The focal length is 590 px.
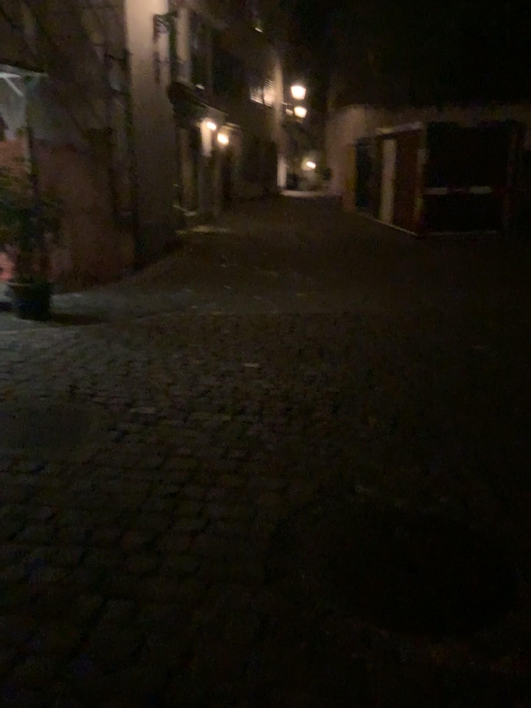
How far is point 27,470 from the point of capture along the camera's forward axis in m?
2.99

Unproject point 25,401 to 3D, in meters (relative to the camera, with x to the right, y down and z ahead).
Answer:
(-1.60, 0.37, 3.96)

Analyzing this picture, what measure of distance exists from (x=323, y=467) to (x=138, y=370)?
2186 mm

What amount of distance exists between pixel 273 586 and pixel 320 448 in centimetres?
122

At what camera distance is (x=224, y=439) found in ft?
11.0

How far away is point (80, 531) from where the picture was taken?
246 centimetres

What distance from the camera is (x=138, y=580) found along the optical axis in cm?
214

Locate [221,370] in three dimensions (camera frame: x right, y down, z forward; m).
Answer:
(-0.35, 0.20, 4.74)

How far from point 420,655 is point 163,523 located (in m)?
1.17

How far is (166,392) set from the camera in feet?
13.7

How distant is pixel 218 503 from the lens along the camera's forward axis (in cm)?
267

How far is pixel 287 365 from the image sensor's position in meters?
4.93

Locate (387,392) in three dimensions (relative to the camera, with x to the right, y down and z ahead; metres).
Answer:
(0.88, 0.33, 4.22)

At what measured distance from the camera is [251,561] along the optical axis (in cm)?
226

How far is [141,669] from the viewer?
176 cm
